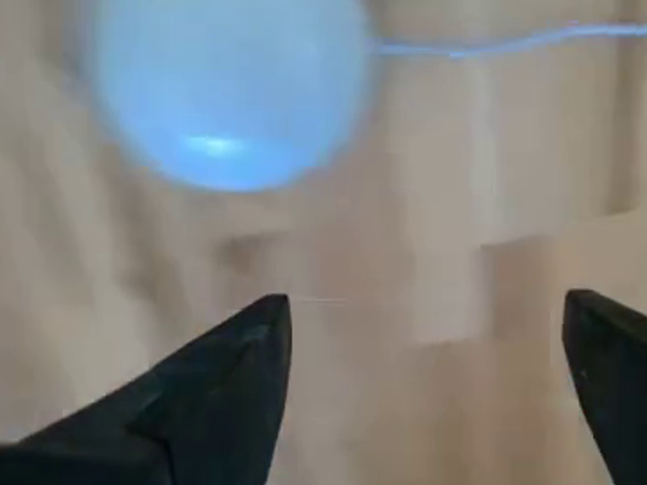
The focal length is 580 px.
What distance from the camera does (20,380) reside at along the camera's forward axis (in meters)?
0.30

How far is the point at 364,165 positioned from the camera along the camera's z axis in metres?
0.27

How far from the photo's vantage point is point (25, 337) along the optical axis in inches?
11.36

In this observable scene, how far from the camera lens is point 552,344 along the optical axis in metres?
0.32

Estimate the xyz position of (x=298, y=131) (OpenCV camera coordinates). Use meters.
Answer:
(-0.005, -0.022, 0.114)

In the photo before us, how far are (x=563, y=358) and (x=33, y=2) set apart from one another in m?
0.31

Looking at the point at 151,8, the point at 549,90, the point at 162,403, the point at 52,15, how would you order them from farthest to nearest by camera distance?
1. the point at 549,90
2. the point at 52,15
3. the point at 151,8
4. the point at 162,403

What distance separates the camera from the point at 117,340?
292mm

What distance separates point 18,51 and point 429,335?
22.8 centimetres

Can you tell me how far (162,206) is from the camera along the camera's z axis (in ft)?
0.89

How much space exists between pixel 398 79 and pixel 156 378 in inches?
8.26

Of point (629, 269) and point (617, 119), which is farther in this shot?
point (629, 269)

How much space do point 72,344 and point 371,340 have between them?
0.15 metres

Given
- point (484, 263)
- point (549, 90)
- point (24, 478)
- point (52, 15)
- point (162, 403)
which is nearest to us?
point (24, 478)

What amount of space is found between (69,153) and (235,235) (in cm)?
7.9

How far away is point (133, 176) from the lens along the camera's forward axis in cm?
26.4

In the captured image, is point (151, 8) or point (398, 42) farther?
point (398, 42)

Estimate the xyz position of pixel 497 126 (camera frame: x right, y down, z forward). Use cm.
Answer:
(8.2, -5.5, 26.7)

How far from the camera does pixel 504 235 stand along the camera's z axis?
0.947 feet

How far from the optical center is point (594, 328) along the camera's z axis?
9.1 cm

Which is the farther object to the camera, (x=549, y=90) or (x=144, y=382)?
(x=549, y=90)

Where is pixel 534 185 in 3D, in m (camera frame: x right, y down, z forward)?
(0.105, -0.029, 0.280)

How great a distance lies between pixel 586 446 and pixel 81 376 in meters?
0.29
